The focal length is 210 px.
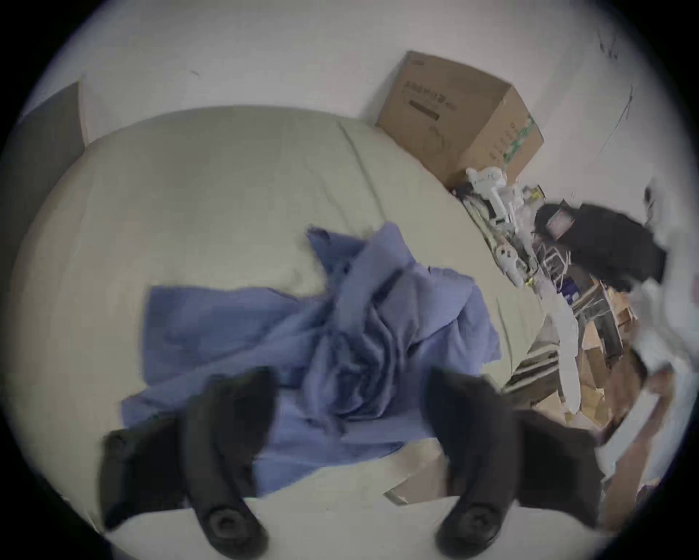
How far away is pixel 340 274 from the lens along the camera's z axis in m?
0.269

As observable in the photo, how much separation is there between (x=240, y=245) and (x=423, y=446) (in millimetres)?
353

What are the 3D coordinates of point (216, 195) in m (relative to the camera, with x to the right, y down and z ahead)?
(-0.230, -0.147, 0.289)

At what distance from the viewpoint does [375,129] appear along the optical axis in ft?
2.837

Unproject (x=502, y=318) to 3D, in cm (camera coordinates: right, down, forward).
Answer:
(33.2, 8.1, 36.8)

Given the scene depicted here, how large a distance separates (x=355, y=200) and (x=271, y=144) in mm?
293

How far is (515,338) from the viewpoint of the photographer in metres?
0.349

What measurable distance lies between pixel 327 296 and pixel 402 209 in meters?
0.307

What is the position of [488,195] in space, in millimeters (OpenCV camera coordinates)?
(496, -306, 595)

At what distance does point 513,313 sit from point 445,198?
1.362ft

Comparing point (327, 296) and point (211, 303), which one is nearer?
point (211, 303)

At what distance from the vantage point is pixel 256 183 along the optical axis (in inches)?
13.18

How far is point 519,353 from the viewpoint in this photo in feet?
1.087

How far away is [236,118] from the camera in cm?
51.3

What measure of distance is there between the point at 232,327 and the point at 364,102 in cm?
117.0

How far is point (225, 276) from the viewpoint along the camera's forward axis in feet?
0.741

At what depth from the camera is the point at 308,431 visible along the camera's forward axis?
162 mm

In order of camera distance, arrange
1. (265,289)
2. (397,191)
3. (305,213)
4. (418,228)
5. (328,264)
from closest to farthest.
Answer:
(265,289)
(328,264)
(305,213)
(418,228)
(397,191)

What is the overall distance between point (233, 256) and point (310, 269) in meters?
0.106

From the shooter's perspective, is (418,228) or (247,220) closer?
(247,220)

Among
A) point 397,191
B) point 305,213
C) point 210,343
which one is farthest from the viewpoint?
point 397,191

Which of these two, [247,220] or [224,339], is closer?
[224,339]

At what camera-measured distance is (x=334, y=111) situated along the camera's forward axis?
2.652 ft
